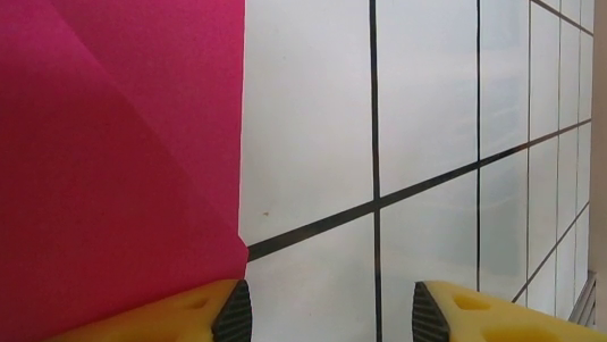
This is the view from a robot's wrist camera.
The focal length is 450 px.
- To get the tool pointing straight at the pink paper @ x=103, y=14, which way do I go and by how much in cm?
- left 3.9 centimetres, then up 5.7 centimetres
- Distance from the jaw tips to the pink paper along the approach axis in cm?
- 0.9 centimetres
